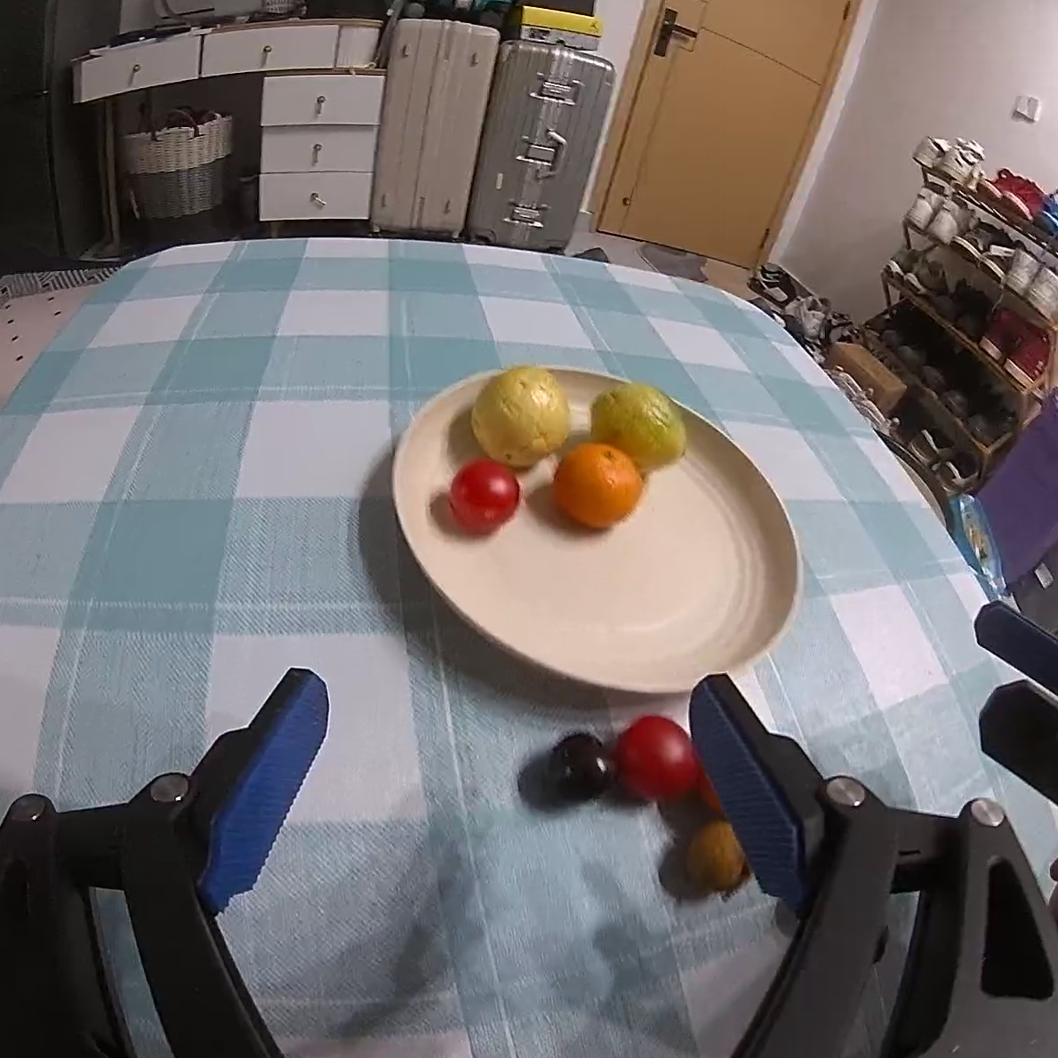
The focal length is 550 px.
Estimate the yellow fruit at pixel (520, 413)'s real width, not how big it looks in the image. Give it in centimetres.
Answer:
From the image, the width of the yellow fruit at pixel (520, 413) is estimated at 5 centimetres.
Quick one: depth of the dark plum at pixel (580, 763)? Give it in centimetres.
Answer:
Looking through the camera, the dark plum at pixel (580, 763) is about 16 centimetres away.
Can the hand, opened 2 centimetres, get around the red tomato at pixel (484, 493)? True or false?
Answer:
false
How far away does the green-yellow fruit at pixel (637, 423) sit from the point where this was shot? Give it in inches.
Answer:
The range from the camera to the green-yellow fruit at pixel (637, 423) is 10 inches.
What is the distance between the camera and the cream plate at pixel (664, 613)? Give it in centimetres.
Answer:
The cream plate at pixel (664, 613) is at a depth of 23 centimetres.
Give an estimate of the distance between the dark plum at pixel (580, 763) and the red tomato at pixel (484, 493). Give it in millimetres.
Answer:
The distance of the dark plum at pixel (580, 763) from the red tomato at pixel (484, 493) is about 114 millimetres.
